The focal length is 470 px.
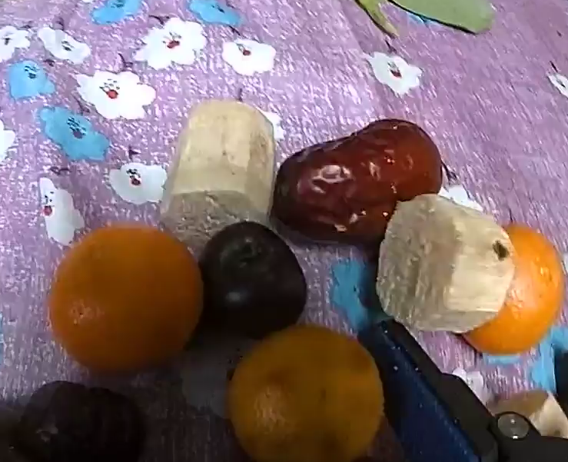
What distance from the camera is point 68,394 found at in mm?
82

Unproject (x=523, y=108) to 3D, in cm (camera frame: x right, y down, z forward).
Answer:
(11.2, -5.0, 19.1)

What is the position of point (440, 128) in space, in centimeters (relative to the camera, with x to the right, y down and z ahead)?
(6.0, -3.6, 16.9)

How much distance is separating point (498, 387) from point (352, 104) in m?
0.104

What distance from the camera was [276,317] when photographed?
10.1 centimetres

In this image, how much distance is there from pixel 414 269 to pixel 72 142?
10.0 centimetres

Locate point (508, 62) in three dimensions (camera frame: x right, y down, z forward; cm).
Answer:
(11.7, -7.8, 20.8)

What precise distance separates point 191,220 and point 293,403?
0.049 m

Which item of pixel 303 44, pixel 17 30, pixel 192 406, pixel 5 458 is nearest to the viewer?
pixel 5 458

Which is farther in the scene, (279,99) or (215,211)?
(279,99)

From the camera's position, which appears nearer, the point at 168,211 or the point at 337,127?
the point at 168,211

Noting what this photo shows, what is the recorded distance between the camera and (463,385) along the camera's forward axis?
9.0cm

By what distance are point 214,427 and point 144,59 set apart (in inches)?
4.80

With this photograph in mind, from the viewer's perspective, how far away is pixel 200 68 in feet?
0.502

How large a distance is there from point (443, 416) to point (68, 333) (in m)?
0.075

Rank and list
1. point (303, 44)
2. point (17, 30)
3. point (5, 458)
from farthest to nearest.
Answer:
point (303, 44) → point (17, 30) → point (5, 458)

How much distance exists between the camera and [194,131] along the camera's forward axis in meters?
0.115

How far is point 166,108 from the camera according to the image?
0.145m

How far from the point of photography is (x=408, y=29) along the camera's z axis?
7.80 inches

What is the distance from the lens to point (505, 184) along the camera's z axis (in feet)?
0.534

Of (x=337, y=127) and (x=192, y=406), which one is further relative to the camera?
(x=337, y=127)

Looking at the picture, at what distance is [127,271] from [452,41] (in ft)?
0.616

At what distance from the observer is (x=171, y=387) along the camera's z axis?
10.5cm
